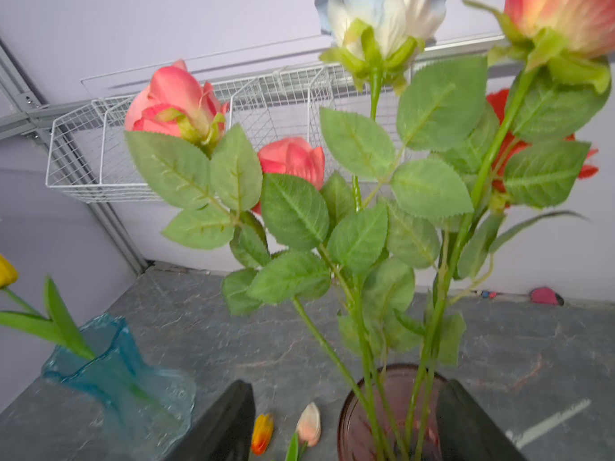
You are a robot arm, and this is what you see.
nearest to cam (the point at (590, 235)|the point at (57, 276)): The point at (590, 235).
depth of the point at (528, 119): 14.9 centimetres.
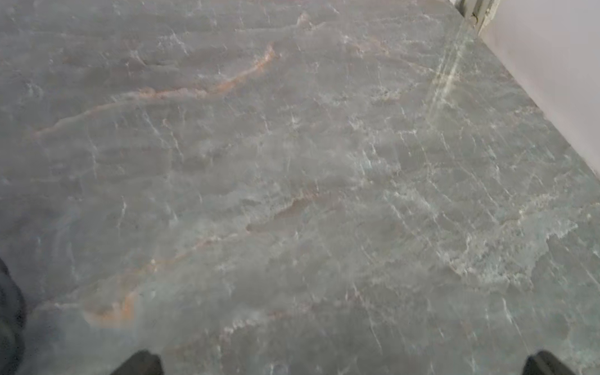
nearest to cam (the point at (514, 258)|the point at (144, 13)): The point at (514, 258).
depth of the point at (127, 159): 23.8 centimetres.
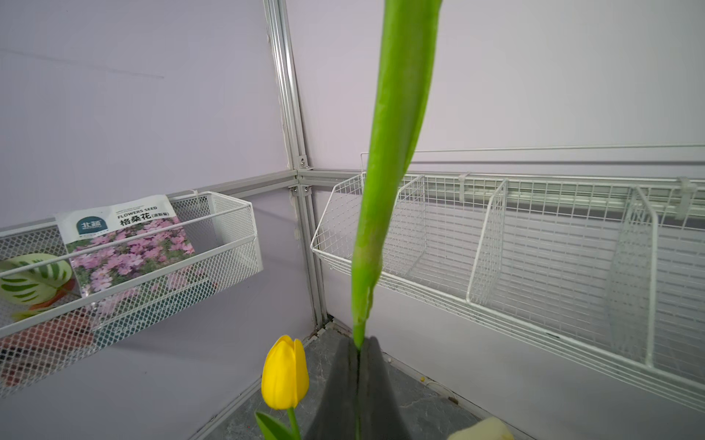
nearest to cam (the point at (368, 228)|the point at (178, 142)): The point at (368, 228).
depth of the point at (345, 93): 46.1 centimetres.
